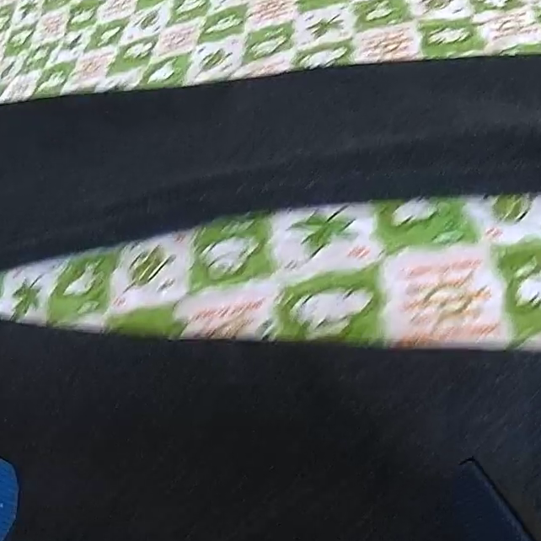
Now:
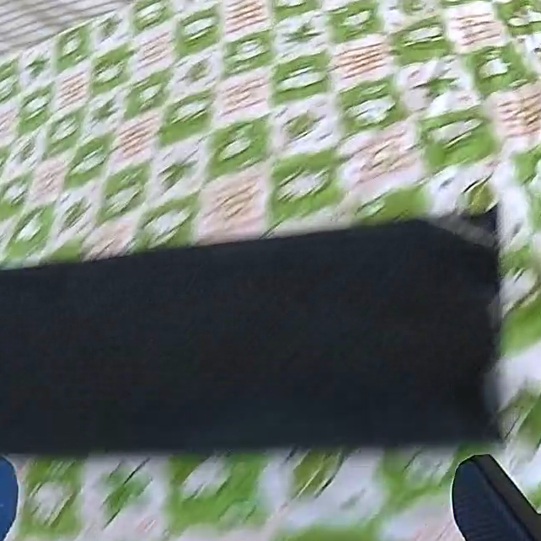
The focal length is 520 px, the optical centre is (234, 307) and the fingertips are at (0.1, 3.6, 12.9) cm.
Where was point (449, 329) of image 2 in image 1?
out of view
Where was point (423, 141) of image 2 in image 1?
[540, 19]
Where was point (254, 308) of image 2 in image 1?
[433, 97]
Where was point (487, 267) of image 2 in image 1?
out of view
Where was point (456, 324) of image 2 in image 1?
out of view
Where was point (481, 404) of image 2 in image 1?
out of view
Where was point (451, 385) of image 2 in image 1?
out of view
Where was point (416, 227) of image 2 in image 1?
out of view
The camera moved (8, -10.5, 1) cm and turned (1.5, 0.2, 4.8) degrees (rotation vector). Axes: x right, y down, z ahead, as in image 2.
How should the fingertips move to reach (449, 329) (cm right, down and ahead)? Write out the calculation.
Match in image 1: out of view, so can't triangulate
Depth by eye ≈ 17.7 cm
Right of the camera ≈ 7.8 cm
Down from the camera ≈ 0.8 cm
Offset = (right, down, depth) - fingertips = (7.8, 0.8, 17.7) - (0.1, 3.6, 12.9) = (7.7, -2.8, 4.8) cm
Would the fingertips close on that exact spot? no
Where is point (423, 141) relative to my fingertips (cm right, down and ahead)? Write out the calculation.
Match in image 1: (540, 19)
Lens distortion: too large to triangulate
Depth by eye ≈ 24.5 cm
Right of the camera ≈ 9.7 cm
Down from the camera ≈ -8.5 cm
Offset = (right, down, depth) - fingertips = (9.7, -8.5, 24.5) - (0.1, 3.6, 12.9) = (9.6, -12.1, 11.6) cm
Would the fingertips close on that exact spot? no
